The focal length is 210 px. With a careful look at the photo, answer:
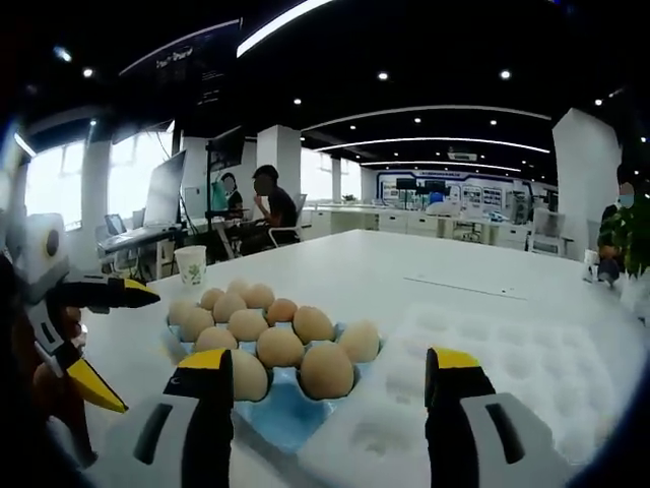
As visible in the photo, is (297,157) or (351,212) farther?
(297,157)

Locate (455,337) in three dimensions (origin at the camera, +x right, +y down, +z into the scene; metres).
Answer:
(0.133, 0.089, 0.183)

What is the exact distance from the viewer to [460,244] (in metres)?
0.770

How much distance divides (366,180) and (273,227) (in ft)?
14.833

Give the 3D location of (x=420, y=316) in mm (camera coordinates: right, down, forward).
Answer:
(109, 76, 229)

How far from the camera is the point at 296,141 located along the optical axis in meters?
4.289

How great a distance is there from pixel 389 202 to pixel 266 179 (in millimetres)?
4754

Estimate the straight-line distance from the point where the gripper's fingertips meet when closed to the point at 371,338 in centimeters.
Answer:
5.9

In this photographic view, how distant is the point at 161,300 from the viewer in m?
0.312

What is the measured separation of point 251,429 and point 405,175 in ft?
21.616

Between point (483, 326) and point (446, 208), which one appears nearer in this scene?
point (483, 326)

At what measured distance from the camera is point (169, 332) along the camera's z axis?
221mm

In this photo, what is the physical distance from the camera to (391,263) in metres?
0.542

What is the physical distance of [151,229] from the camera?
1.602 ft

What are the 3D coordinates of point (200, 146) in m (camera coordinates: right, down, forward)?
(-2.812, -2.313, 3.689)

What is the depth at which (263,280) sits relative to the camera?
443 mm

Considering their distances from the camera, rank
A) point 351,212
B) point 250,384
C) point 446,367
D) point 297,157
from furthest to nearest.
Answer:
point 297,157
point 351,212
point 250,384
point 446,367

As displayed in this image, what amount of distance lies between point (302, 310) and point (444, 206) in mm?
2846

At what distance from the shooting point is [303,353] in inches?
6.19

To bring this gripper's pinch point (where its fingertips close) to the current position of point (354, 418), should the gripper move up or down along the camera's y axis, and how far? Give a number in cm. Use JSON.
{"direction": "down", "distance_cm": 5.2}

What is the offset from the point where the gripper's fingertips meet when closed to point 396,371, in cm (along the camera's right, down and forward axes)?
(4.4, 4.1, 2.0)

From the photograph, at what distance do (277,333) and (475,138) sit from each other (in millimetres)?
5498

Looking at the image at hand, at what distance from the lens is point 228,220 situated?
211.3 cm

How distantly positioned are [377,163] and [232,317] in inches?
247.06

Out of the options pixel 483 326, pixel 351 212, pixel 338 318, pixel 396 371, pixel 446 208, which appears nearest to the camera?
pixel 396 371

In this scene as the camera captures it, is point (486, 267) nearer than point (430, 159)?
Yes

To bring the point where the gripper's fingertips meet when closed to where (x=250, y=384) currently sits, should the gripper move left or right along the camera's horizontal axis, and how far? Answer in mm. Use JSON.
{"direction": "left", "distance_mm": 65}
